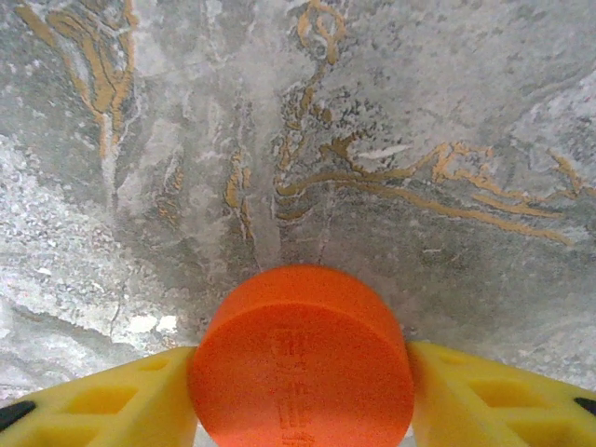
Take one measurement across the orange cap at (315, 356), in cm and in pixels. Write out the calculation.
True size ≈ 4.5 cm
Edges: (195, 356), (406, 356)
Size in the image = 406 - 195 = 211 px
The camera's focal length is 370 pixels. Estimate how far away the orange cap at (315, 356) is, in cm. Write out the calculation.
Distance from the camera = focal length · true size / size in the image = 370 · 4.5 / 211 = 7.9 cm
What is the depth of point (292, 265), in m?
0.090
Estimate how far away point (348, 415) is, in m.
0.081
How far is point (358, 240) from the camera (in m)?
0.087
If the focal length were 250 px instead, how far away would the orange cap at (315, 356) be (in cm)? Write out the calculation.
Distance from the camera = focal length · true size / size in the image = 250 · 4.5 / 211 = 5.3 cm
